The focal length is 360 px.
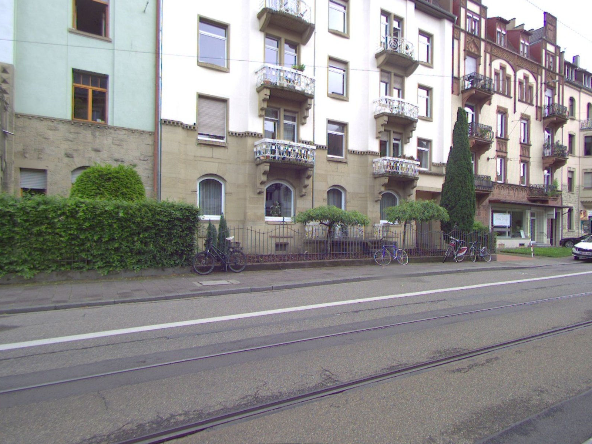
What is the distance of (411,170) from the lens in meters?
22.4

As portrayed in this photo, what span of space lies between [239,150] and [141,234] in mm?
8794

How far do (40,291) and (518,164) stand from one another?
117ft

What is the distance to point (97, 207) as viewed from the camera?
942 centimetres

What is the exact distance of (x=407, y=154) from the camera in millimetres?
21929

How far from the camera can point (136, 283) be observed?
342 inches

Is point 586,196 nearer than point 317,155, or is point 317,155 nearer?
point 317,155

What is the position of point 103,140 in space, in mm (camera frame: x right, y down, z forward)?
(-7842, -3204, 14830)

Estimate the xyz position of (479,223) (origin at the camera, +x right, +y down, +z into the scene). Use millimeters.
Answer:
(11930, 101, 23785)

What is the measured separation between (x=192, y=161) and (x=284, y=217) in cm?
540

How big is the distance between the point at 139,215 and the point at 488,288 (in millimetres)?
9405

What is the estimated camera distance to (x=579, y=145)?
1428 inches

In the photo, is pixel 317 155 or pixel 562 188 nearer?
pixel 317 155

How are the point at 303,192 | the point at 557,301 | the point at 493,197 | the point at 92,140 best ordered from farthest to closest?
1. the point at 493,197
2. the point at 303,192
3. the point at 92,140
4. the point at 557,301

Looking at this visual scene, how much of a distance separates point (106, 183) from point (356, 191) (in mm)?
14612

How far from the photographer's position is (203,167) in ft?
56.0

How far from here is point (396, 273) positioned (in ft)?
38.9

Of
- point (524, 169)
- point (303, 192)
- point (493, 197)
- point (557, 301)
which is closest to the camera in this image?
point (557, 301)

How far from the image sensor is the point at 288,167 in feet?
62.2

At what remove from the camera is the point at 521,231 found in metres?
31.8

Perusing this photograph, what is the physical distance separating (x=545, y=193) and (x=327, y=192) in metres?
22.2

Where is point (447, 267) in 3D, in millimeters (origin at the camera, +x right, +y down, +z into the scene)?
(5549, 1613, 13401)

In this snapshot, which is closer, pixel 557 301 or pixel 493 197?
pixel 557 301
